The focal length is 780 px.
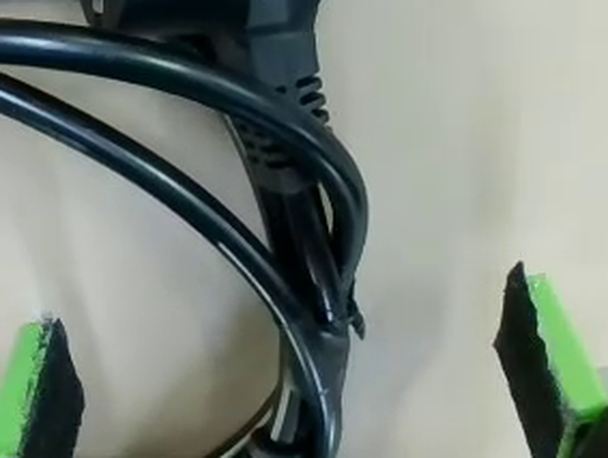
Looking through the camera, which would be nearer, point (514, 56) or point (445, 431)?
point (514, 56)

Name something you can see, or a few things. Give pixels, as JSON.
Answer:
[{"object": "smooth black power cord", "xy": [20, 65]}]

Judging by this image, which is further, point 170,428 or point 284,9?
point 170,428

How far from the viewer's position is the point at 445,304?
0.173 m

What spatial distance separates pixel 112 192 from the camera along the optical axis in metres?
0.152

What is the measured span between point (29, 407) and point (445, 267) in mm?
93

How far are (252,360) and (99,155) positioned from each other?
2.65 inches

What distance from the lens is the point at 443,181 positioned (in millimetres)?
158

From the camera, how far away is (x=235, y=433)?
18.7 cm

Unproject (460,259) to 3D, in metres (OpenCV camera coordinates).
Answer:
(0.034, 0.007, 0.167)

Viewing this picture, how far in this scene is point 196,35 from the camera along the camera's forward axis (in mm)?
119

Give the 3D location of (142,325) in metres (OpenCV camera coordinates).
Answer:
(-0.035, 0.022, 0.169)

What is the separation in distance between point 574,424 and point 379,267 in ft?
0.210

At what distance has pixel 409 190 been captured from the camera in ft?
0.518

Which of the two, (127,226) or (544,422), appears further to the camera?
(127,226)

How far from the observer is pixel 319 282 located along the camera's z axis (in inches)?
5.58

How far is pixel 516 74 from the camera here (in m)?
0.148
